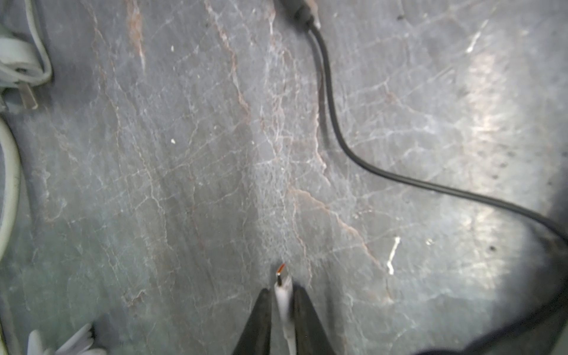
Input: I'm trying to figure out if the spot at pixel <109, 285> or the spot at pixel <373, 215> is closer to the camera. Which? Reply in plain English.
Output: For the spot at pixel <109, 285> versus the spot at pixel <373, 215>, closer to the camera is the spot at pixel <373, 215>.
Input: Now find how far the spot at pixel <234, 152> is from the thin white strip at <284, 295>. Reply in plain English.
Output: A straight line from the thin white strip at <284, 295> to the spot at pixel <234, 152> would be 2.8in long.
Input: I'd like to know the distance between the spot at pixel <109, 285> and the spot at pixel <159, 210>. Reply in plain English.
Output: From the spot at pixel <109, 285> to the spot at pixel <159, 210> it is 2.7in.
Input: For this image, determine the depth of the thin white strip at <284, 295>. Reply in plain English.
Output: The distance from the camera to the thin white strip at <284, 295> is 3.8in.
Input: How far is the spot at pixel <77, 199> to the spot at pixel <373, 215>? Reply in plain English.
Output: Measured in 3D, the distance from the spot at pixel <77, 199> to the spot at pixel <373, 215> is 7.5in.
